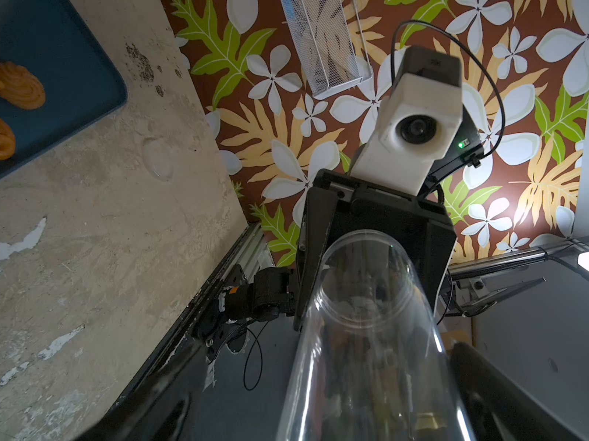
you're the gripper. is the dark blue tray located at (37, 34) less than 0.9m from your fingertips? yep
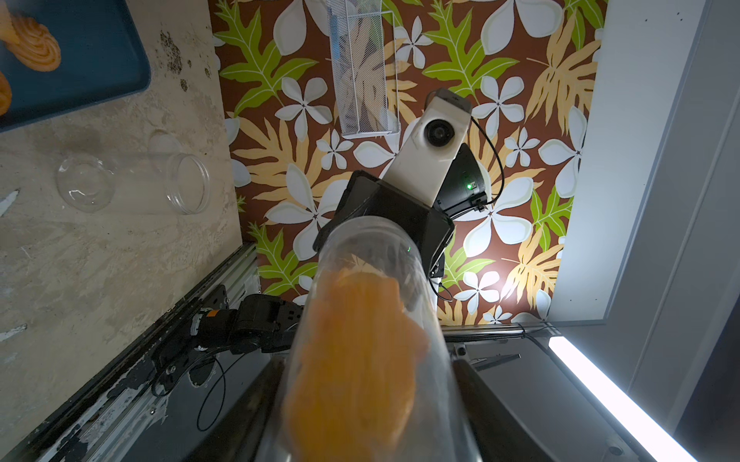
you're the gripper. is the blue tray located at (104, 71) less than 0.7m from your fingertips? yep
